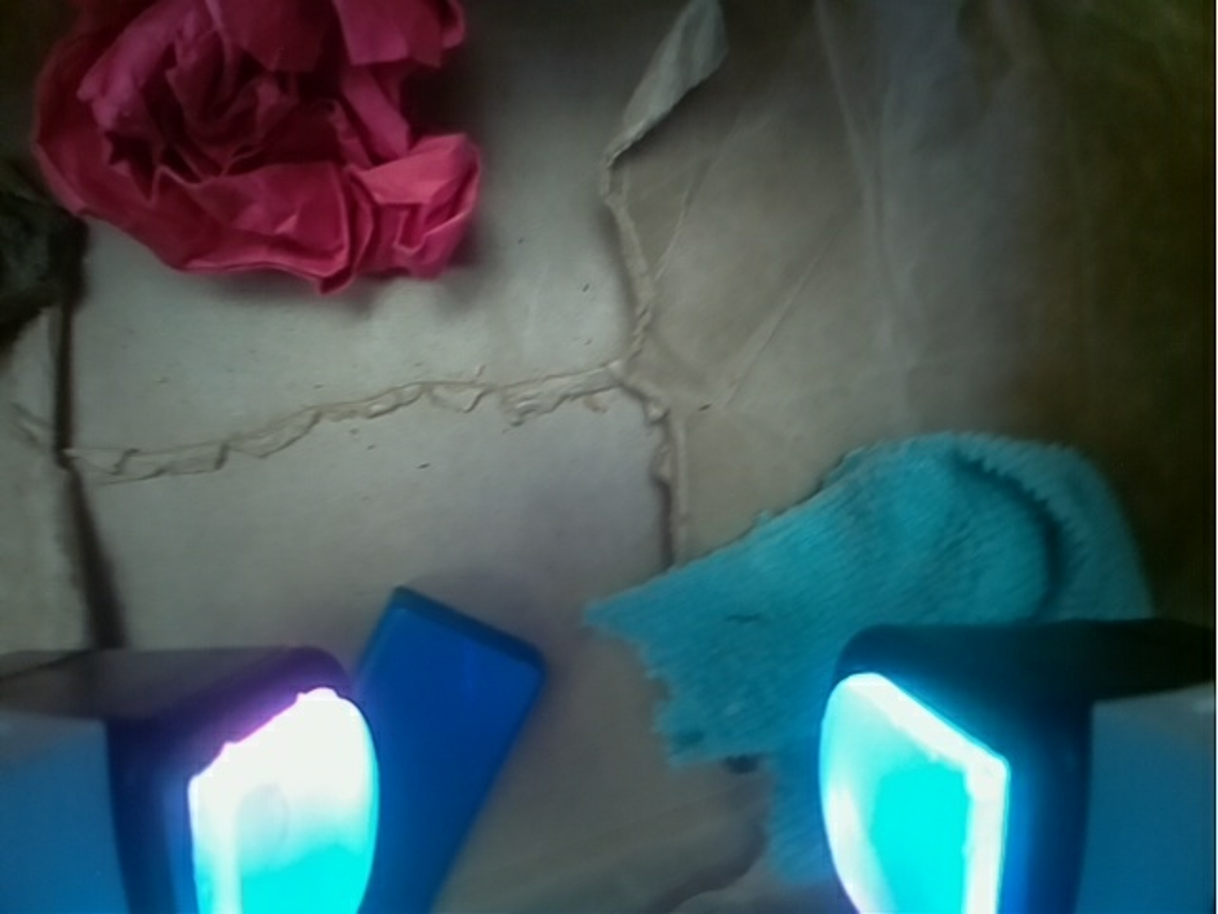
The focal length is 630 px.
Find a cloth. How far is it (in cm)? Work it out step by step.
Location: (897, 553)
Edges: (673, 760), (1111, 490)
Apparent span = √((1111 − 673)² + (760 − 490)²) = 515 px
Actual span ≈ 8.9 cm
Depth = focal length × actual span / apparent span = 630 × 8.9 / 515 = 10.9 cm
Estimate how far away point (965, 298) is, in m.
0.123
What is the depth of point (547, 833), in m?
0.120
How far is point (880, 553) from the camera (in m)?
0.111
